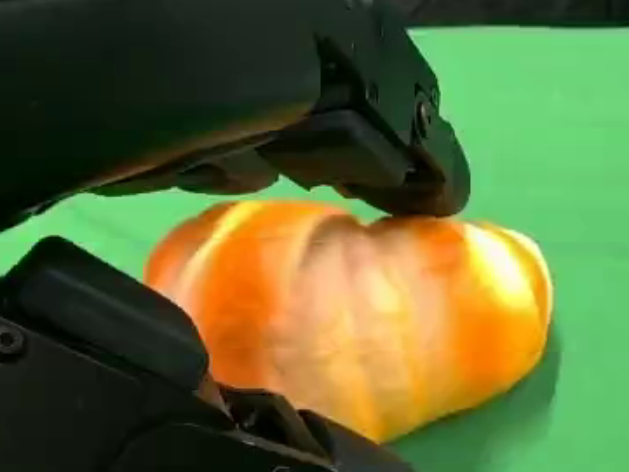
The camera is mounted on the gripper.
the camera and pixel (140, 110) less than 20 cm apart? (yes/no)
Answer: yes
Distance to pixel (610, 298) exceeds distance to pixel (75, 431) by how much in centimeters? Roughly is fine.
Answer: ~12 cm
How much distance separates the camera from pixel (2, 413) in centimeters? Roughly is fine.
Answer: ~8 cm
